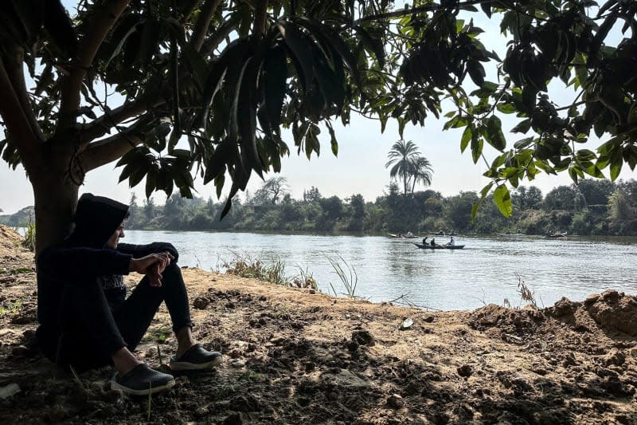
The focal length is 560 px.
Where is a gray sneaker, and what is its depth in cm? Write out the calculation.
Location: (142, 381)
Endpoints: (111, 383), (173, 379)
Size in the image = sqrt((173 - 111)**2 + (383 - 379)**2) = 62 px
Physical size ~ 26.5 cm
Distance from the camera = focal length * physical size / size in the image = 560 * 26.5 / 62 = 239.4 cm
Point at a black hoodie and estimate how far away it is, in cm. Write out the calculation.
Location: (87, 259)
Endpoints: (37, 318), (127, 206)
Size in the image = sqrt((127 - 37)**2 + (318 - 206)**2) = 144 px
Physical size ~ 64.1 cm
Distance from the camera = focal length * physical size / size in the image = 560 * 64.1 / 144 = 249.3 cm
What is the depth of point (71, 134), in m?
2.80
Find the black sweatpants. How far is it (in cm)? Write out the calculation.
Location: (115, 321)
Endpoints: (42, 350), (184, 289)
Size in the image = sqrt((184 - 42)**2 + (350 - 289)**2) = 155 px
Physical size ~ 69.9 cm
Distance from the camera = focal length * physical size / size in the image = 560 * 69.9 / 155 = 252.5 cm
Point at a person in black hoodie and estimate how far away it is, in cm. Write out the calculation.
Location: (104, 304)
Endpoints: (77, 203), (163, 388)
Size in the image = sqrt((163 - 77)**2 + (388 - 203)**2) = 204 px
Physical size ~ 91.6 cm
Distance from the camera = focal length * physical size / size in the image = 560 * 91.6 / 204 = 251.5 cm
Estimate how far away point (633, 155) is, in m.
2.60
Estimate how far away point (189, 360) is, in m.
2.65
